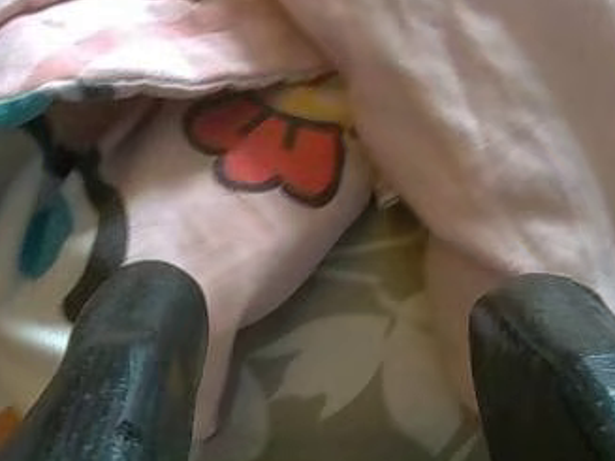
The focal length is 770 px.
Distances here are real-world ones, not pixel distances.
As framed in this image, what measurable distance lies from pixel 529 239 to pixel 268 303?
0.075 m

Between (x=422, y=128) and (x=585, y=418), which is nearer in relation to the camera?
(x=585, y=418)

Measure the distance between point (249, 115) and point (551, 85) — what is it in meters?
0.088

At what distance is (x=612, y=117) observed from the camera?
0.213 meters

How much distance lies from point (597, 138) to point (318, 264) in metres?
0.087

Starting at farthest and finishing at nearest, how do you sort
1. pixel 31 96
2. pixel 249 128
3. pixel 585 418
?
pixel 249 128, pixel 31 96, pixel 585 418

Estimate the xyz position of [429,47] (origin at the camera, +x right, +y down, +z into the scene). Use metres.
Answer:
(0.034, -0.050, 0.210)

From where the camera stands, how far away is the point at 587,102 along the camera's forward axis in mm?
213

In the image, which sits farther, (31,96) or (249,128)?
(249,128)

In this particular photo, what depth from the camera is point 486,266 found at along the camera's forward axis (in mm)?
206

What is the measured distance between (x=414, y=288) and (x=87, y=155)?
0.355 feet

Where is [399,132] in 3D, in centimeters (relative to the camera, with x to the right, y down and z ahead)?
(2.6, -2.7, 21.1)

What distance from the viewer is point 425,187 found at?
0.209 m

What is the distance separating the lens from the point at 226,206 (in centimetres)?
21.7

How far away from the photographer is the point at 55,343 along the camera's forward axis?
7.93 inches

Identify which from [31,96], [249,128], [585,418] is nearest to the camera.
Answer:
[585,418]

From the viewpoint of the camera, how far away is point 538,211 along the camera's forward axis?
20.7 cm

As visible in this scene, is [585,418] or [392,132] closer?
[585,418]

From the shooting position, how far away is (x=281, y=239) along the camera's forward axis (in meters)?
0.216

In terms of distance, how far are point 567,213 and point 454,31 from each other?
0.059m

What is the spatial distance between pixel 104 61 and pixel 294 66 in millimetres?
57

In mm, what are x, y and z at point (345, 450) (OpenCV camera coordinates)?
(13, 75, 251)

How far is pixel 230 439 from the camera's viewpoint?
0.813 feet
